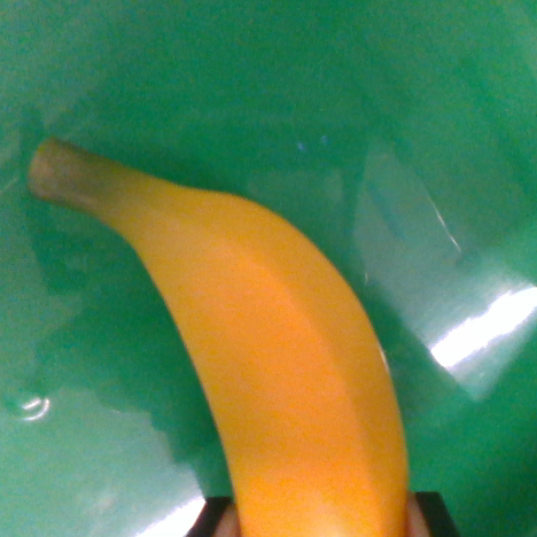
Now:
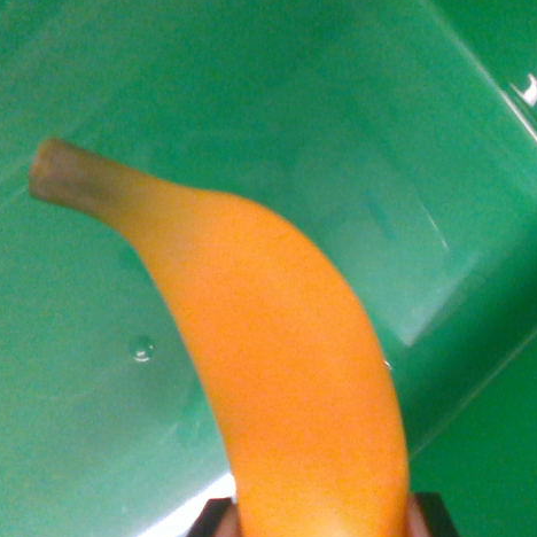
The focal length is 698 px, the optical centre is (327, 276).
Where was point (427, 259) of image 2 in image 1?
[534, 240]
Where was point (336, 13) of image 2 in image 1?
out of view
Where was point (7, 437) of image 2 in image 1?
out of view
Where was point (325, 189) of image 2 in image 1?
[361, 113]
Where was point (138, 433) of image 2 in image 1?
out of view
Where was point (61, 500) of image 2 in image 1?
out of view
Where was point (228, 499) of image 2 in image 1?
moved
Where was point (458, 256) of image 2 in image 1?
out of view
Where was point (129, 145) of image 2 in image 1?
out of view
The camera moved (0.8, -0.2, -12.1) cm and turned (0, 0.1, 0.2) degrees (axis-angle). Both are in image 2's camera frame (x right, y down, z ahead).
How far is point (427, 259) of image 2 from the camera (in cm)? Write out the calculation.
Same point in image 1: (534, 240)
Lens distortion: small
Without the rotation = (534, 240) rotated by (0, -0.1, -0.2) degrees = (533, 239)
Disparity in x = 533 - 427 = 106 px
Pixels from centre = 533 - 327 = 206 px
Depth = (focal length × move right - pixels from centre × move ahead) / disparity = (698 × 0.8 - 206 × (-12.1)) / 106 = (558.4 - (-2492.6)) / 106 = 3051 / 106 = 28.8 cm
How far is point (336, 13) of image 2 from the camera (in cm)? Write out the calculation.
Same point in image 1: out of view, so can't triangulate
Depth by eye ≈ 26.6 cm
